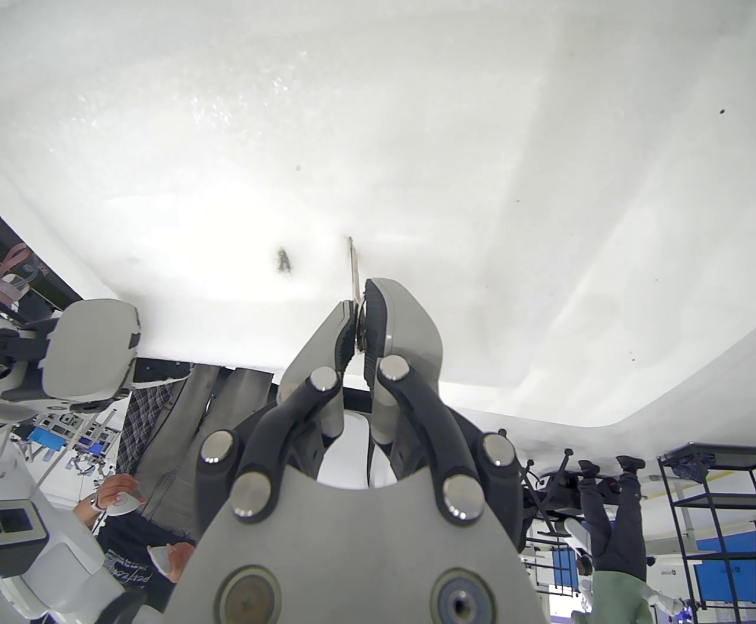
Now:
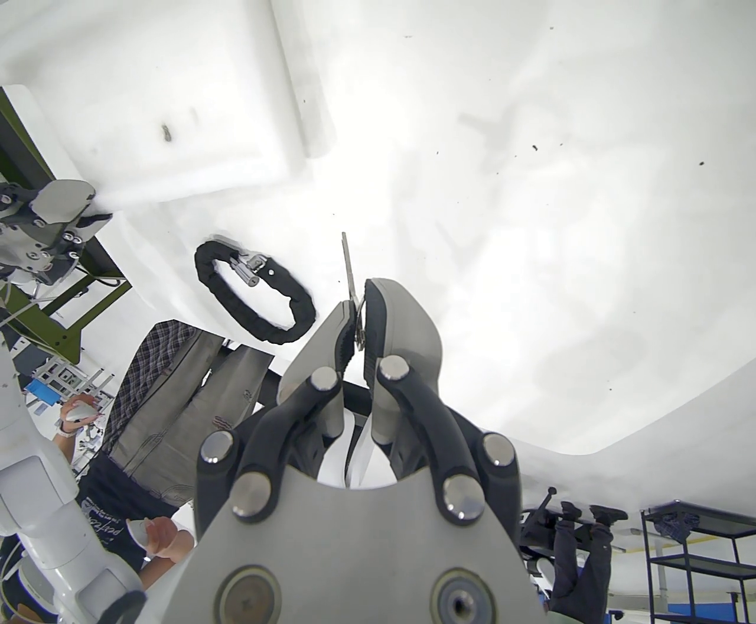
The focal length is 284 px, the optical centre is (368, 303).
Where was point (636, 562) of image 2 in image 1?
[660, 506]
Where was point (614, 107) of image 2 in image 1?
[626, 61]
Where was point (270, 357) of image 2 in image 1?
[271, 375]
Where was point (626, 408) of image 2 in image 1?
[650, 376]
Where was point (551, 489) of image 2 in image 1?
[568, 451]
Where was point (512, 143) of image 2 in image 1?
[513, 116]
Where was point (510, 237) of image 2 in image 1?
[519, 221]
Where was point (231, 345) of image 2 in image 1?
[229, 366]
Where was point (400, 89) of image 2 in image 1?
[377, 70]
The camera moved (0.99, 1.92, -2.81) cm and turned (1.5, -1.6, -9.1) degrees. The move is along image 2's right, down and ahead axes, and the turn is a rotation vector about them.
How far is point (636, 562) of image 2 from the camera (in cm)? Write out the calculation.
Same point in image 1: (660, 506)
Lens distortion: too large to triangulate
Estimated depth ≈ 267.2 cm
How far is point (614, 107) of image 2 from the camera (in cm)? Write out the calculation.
Same point in image 1: (626, 61)
Lens distortion: too large to triangulate
Estimated depth ≈ 16.7 cm
